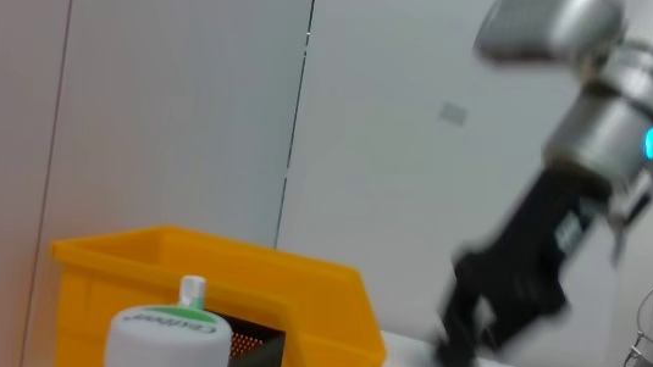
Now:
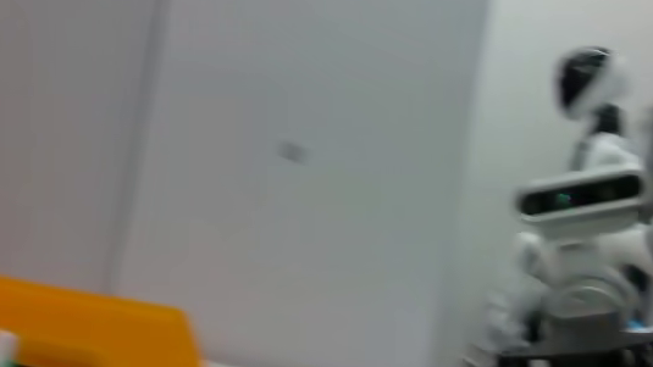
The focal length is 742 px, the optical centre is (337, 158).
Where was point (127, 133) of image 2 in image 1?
[297, 97]
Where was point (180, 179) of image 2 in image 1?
[347, 145]
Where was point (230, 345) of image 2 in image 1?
[395, 314]
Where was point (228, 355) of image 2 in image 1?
[393, 324]
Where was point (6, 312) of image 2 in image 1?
[190, 263]
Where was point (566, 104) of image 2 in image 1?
out of view
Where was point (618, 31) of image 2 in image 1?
out of view
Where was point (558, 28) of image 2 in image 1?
out of view
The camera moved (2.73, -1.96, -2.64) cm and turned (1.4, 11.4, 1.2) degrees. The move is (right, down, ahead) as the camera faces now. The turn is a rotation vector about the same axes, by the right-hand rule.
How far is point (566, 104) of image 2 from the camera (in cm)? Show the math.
Same point in image 1: out of view, so can't triangulate
Depth by eye ≈ 235.8 cm
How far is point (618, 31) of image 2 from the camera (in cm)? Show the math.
Same point in image 1: out of view, so can't triangulate
Depth by eye ≈ 241.9 cm
